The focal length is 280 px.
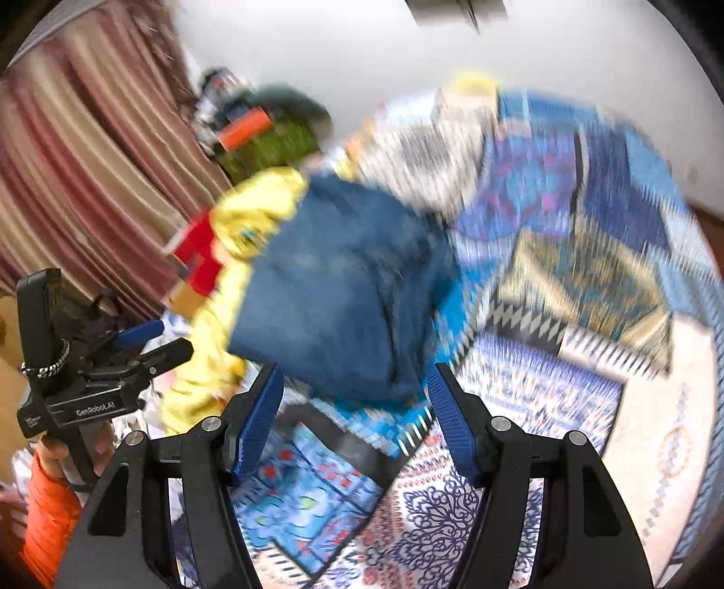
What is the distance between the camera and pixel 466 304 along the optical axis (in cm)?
24.3

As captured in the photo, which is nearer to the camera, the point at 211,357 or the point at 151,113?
the point at 211,357

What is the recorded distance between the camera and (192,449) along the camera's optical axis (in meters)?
0.06

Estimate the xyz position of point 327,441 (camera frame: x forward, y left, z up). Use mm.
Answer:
(249, 24, -140)

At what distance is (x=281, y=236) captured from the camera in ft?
1.04

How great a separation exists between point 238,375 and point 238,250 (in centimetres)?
22.6

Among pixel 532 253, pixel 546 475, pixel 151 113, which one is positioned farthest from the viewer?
pixel 151 113

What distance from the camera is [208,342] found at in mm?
390

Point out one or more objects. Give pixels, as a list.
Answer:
- striped curtain [91, 181]

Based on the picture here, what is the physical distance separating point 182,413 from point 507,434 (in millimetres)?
466

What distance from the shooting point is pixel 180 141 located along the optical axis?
1.25m

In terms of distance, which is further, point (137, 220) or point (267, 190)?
point (137, 220)

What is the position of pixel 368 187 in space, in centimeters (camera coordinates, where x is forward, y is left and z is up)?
(29.7, -1.8, 12.5)

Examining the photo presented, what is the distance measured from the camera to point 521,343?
19.9 cm

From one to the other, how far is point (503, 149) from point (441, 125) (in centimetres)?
12.2

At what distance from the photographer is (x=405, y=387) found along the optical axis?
22.5cm

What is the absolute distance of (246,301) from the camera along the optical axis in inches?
11.24

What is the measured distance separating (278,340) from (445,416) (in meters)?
0.19
